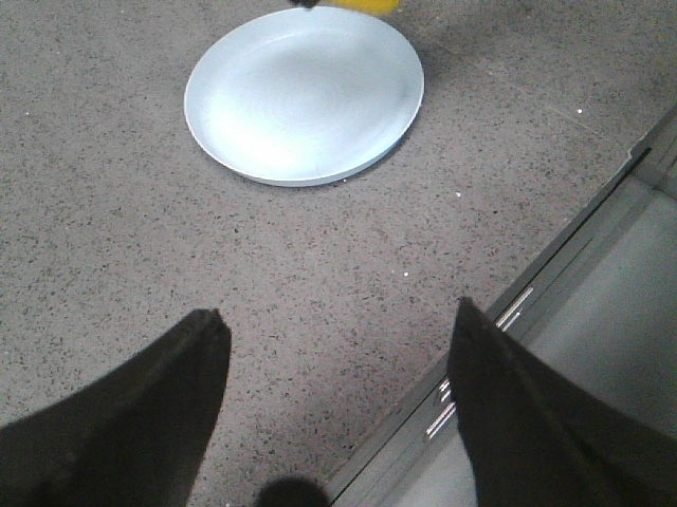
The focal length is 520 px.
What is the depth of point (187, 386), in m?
0.096
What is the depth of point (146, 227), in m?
0.367
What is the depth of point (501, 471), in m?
0.091
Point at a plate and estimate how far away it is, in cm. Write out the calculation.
Pixel: (304, 95)
Edge pixels: (185, 96), (421, 96)
Span in the image = 421 − 185 = 236 px
Actual span ≈ 18.1 cm
Distance = focal length × actual span / span in the image = 520 × 18.1 / 236 = 39.9 cm
